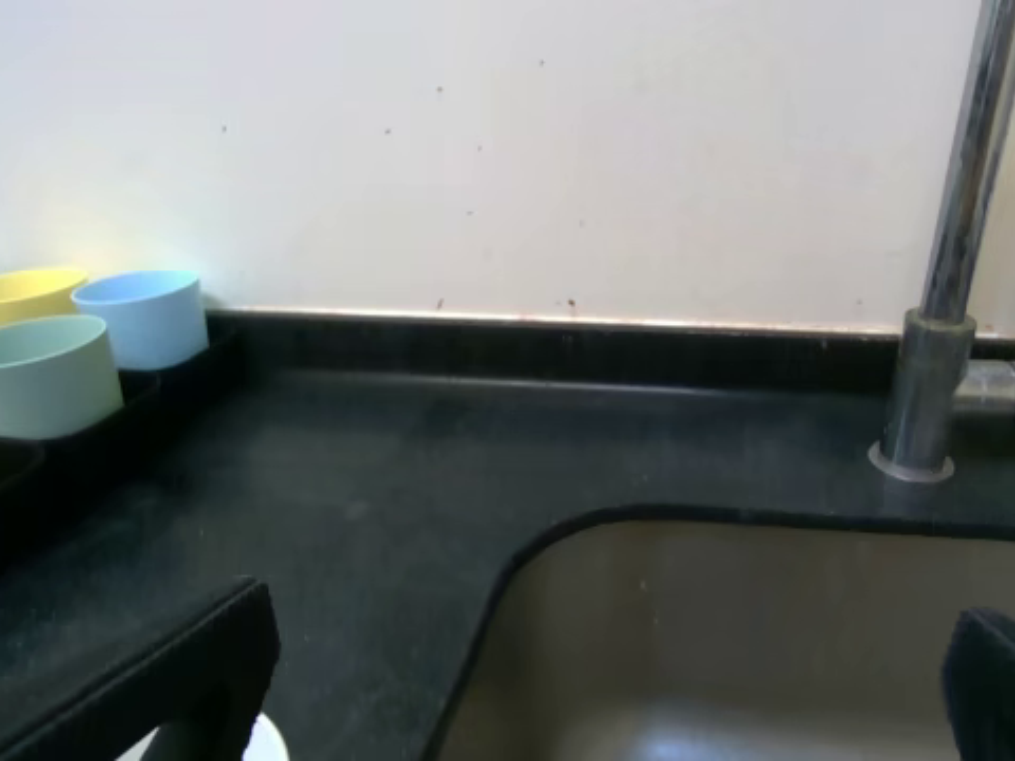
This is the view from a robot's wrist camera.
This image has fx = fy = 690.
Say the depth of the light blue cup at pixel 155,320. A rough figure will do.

18 inches

